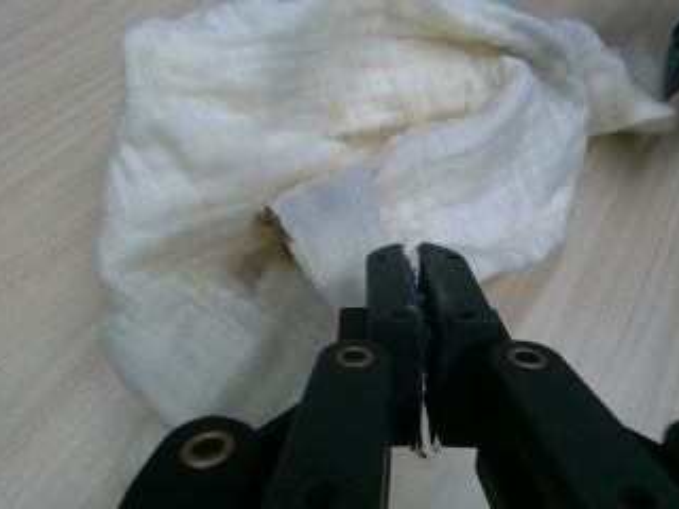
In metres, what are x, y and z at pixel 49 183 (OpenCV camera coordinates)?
(-0.103, -0.025, 0.171)

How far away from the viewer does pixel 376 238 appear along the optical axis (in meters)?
0.131

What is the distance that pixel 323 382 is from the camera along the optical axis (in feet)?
0.212

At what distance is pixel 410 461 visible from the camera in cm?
13.5

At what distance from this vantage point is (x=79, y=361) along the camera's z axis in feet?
0.468

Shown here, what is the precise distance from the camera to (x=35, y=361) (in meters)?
0.142

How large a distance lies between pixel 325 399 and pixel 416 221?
9.5cm

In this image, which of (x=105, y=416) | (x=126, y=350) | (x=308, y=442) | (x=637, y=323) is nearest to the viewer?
(x=308, y=442)

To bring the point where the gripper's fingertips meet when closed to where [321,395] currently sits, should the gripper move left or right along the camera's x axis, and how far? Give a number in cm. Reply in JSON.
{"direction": "left", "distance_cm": 2.0}

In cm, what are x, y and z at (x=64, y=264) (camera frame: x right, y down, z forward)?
(-9.0, 0.3, 15.7)

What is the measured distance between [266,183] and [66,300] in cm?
7.7

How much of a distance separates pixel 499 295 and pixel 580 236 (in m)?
0.047

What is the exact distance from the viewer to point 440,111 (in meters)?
0.170

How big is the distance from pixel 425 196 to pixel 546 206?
0.158ft

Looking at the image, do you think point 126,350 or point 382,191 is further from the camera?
point 382,191

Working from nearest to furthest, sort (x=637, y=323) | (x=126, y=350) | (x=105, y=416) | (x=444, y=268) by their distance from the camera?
(x=444, y=268) → (x=126, y=350) → (x=105, y=416) → (x=637, y=323)

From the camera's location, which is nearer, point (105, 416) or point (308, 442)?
point (308, 442)

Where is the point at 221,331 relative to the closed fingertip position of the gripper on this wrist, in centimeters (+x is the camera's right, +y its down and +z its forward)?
(-4.8, 1.3, 1.0)

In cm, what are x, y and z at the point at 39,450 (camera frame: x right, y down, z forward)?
(-8.2, 5.4, 13.1)

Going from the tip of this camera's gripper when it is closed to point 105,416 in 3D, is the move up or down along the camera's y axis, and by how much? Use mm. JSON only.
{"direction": "down", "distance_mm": 39}

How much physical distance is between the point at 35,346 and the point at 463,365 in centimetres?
13.1

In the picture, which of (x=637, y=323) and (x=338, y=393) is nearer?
(x=338, y=393)

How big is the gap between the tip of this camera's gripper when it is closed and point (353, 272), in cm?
1.6

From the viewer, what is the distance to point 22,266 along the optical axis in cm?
15.5

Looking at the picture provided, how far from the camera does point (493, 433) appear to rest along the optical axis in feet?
0.229

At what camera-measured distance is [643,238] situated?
0.589 ft

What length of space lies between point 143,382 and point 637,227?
0.617 ft
